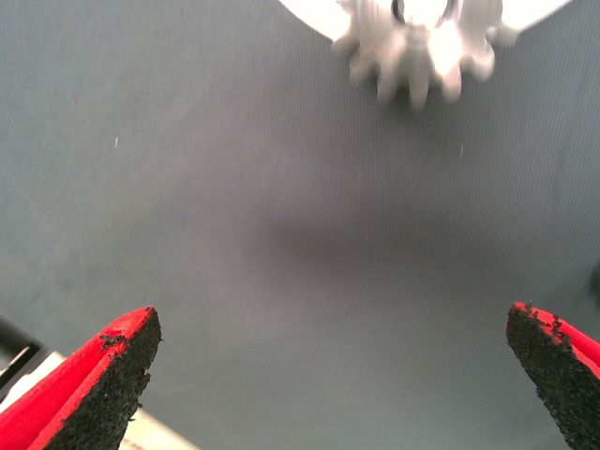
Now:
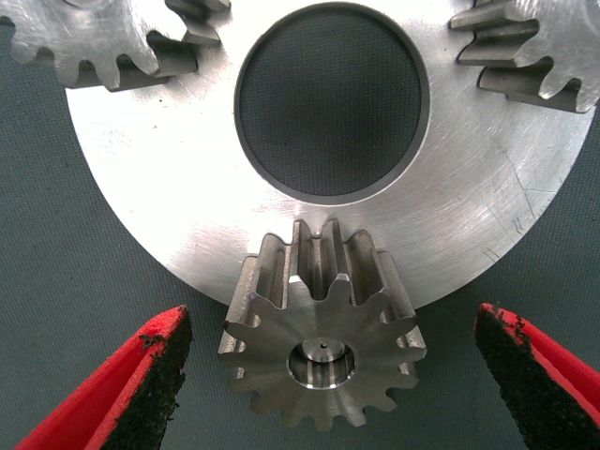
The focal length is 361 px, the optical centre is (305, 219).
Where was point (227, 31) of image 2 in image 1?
out of view
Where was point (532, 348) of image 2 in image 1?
on the gripper
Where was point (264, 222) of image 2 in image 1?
out of view
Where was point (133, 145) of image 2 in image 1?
out of view
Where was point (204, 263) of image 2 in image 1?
out of view
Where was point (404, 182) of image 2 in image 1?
out of view
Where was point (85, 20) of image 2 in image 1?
out of view
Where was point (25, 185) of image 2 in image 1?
out of view
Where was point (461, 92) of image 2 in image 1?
out of view
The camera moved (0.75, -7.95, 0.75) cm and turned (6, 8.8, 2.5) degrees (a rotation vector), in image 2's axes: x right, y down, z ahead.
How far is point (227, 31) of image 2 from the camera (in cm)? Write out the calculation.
Match in image 1: out of view, so can't triangulate
Estimated depth: about 8.5 cm
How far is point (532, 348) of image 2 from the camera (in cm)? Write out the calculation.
Match in image 1: it moves with the camera, so can't triangulate
Estimated depth: about 7.8 cm
